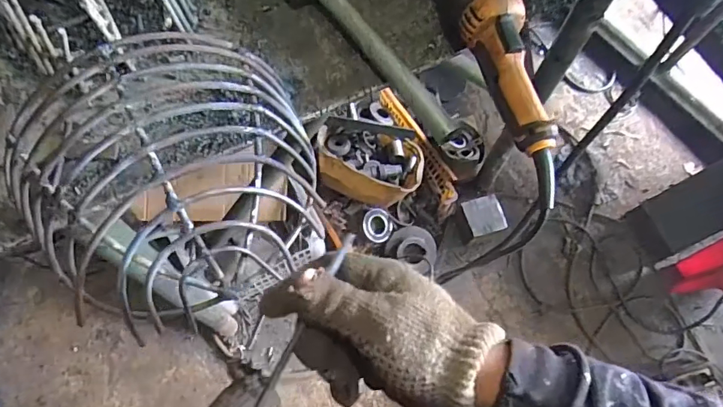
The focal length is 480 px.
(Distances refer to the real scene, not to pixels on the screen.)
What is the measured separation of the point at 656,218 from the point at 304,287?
1.338 m

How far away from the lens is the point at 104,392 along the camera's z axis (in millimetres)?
1180

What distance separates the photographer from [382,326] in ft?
0.856

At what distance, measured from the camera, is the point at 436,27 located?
0.511 m

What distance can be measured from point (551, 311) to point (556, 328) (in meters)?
0.045

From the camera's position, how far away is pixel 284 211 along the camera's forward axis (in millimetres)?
1157

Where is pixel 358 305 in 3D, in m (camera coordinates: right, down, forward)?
(-0.002, 0.057, 0.270)

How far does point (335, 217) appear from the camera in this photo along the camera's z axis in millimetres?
1258

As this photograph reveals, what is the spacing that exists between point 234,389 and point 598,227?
1319mm

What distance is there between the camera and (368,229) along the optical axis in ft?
4.140

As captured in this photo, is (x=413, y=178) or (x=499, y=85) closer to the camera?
(x=499, y=85)

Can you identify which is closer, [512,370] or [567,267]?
[512,370]

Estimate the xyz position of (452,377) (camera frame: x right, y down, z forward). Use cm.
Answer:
(4.9, 9.4, 26.1)

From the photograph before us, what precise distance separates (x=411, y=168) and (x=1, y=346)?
1.129 metres

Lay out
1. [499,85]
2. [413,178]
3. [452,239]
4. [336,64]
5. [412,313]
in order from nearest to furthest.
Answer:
[412,313] < [499,85] < [336,64] < [413,178] < [452,239]

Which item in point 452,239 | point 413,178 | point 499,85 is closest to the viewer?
point 499,85

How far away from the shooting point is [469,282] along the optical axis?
4.302 feet

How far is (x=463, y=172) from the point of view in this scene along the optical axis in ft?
4.442

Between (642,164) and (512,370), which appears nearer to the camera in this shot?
(512,370)

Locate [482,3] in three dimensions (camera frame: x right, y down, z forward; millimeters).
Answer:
(110, -181, 436)

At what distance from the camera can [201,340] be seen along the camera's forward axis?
1.211 meters

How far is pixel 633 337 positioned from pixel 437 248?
0.546 m

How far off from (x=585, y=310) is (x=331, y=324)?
46.83 inches
